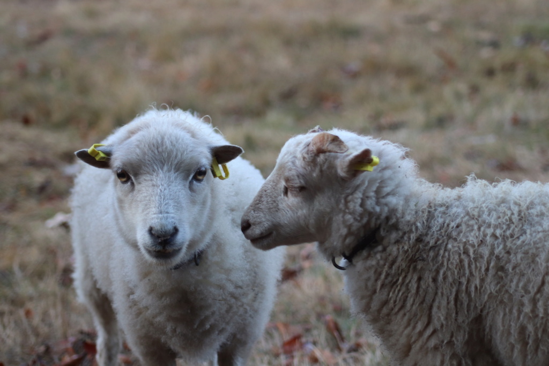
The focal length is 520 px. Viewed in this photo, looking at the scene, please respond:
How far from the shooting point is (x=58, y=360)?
369cm

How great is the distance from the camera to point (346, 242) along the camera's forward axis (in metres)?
2.42

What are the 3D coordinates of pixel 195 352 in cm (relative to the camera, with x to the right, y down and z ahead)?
(-43, 92, 280)

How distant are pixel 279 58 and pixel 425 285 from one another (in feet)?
27.0

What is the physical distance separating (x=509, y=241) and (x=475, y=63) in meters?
7.61

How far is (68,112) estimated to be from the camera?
8.36 meters

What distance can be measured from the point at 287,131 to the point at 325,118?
2.56ft

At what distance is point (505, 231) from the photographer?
2256 millimetres

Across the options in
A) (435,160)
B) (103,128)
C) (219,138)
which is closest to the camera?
(219,138)

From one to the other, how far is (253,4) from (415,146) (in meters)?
8.25

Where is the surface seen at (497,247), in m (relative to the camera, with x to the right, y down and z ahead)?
(0.96, 0.28, 2.23)

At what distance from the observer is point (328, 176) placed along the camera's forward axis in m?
2.40

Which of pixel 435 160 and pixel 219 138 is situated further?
pixel 435 160

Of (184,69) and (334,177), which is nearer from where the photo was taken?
(334,177)

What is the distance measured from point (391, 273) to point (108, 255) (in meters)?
1.76

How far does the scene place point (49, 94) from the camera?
8.68 m

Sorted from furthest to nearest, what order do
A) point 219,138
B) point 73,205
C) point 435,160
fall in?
1. point 435,160
2. point 73,205
3. point 219,138

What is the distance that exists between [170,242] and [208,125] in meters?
1.07

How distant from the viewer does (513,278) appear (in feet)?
7.06

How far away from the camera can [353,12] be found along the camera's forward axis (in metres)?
12.2

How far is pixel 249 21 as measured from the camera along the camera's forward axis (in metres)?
11.5

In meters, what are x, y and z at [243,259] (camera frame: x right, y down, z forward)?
(-0.18, 0.43, 2.90)

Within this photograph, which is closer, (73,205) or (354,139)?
(354,139)
